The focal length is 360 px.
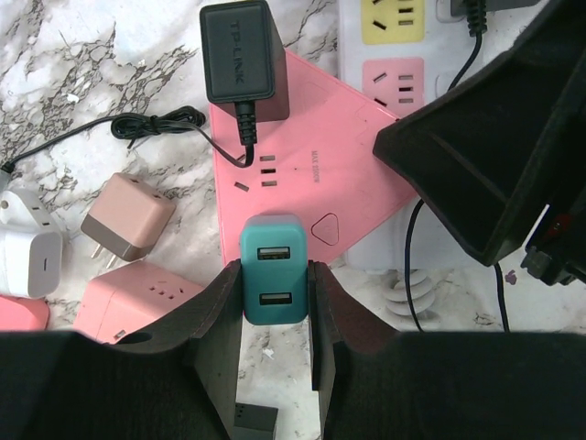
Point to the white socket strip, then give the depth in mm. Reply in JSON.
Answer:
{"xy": [351, 46], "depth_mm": 200}

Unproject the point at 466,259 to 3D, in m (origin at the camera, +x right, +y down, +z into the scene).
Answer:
(0.100, 0.021, 0.209)

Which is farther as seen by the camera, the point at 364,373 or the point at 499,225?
the point at 499,225

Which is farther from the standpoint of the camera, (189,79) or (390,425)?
(189,79)

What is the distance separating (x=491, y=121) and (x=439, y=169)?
2.7 centimetres

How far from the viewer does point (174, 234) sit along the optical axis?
25.0cm

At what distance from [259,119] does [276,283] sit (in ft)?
0.268

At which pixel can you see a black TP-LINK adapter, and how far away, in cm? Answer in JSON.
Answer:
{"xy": [239, 55], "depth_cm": 13.2}

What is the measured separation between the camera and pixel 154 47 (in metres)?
0.237

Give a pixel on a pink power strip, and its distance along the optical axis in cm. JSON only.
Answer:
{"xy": [312, 156], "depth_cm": 18.0}

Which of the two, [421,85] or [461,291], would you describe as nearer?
[421,85]

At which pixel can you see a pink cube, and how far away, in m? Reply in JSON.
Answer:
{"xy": [137, 298], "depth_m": 0.200}

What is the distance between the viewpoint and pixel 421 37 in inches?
7.67

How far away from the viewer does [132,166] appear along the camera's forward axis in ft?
0.811

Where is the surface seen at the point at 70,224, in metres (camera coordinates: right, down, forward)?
(-0.163, 0.000, 0.256)

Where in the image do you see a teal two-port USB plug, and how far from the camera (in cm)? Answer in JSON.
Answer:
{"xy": [273, 246], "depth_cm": 13.9}

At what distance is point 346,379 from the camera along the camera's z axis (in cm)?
4.9

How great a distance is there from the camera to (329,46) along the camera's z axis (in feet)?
0.748

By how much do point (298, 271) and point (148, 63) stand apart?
189mm

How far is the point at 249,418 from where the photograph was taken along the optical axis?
24.6 centimetres

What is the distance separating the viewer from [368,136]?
17.6 cm

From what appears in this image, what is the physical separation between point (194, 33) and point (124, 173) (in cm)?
10.3
